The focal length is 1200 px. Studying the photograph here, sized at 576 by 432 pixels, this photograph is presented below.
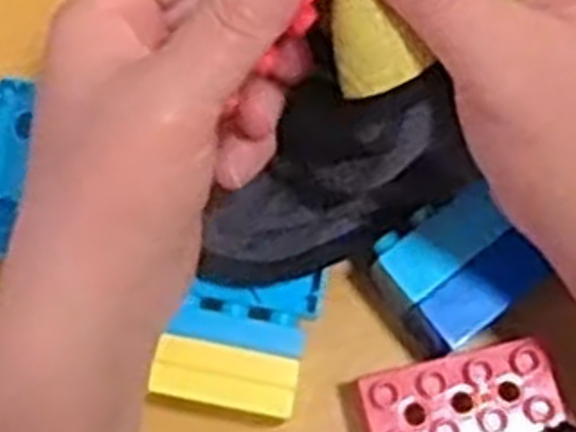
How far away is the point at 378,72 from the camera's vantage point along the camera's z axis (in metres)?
0.323

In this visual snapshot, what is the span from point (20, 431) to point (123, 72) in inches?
3.89

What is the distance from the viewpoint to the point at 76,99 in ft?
1.041

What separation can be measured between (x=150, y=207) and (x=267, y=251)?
9.3 cm

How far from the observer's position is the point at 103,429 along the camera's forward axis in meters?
0.329

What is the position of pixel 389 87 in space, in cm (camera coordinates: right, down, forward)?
(2.7, -3.5, 32.5)

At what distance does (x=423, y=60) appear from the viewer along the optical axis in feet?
1.055

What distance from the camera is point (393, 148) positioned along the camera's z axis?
0.341 metres

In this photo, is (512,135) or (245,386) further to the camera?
(245,386)

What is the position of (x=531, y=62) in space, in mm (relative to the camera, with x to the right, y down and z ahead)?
(63, -40, 311)

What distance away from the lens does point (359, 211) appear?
1.289ft

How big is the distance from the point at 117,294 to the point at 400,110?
93mm

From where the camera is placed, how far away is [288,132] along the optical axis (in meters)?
0.382

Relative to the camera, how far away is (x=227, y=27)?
0.299 meters

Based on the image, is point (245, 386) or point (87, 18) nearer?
point (87, 18)

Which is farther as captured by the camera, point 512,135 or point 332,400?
point 332,400

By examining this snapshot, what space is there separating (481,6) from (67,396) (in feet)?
0.488

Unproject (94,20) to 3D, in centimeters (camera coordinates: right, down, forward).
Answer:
(-5.3, -5.4, 32.6)

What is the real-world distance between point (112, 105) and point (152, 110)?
0.041 feet

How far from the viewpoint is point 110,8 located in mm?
328

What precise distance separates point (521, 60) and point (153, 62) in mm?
95
